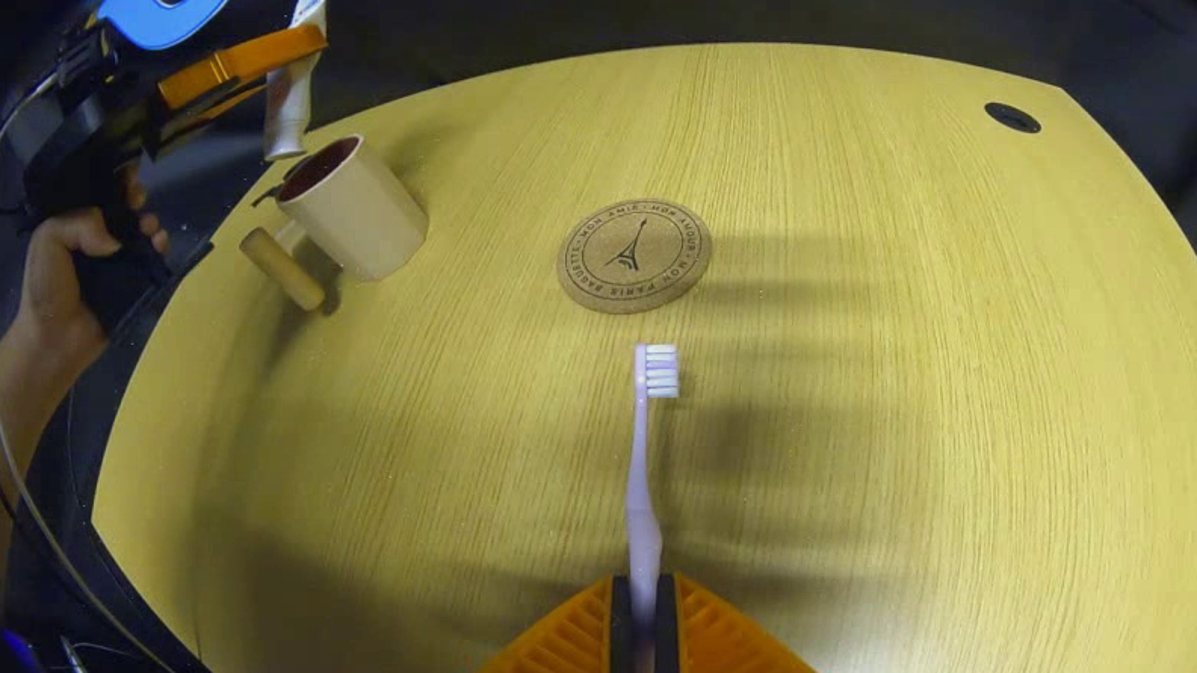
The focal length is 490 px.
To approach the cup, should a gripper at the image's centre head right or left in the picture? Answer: left
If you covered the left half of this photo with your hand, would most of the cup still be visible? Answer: no
